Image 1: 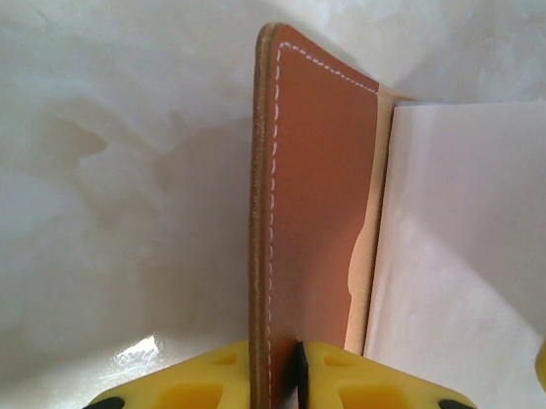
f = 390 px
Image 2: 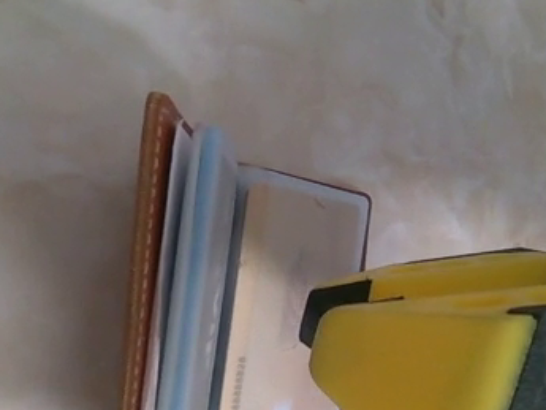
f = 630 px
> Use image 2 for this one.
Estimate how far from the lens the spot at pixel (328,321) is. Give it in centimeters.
roughly 12.3 cm
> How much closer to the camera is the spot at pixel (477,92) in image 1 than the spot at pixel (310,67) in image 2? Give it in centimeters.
8.3 cm
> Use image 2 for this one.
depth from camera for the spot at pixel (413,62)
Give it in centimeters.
roughly 27.4 cm
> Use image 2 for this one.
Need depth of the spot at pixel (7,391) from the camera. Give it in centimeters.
roughly 15.4 cm
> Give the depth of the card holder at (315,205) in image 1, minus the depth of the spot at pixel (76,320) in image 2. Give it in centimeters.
-8.3 cm
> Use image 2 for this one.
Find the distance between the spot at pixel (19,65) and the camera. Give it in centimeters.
roughly 15.6 cm
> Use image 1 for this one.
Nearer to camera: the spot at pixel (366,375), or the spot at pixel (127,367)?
the spot at pixel (366,375)
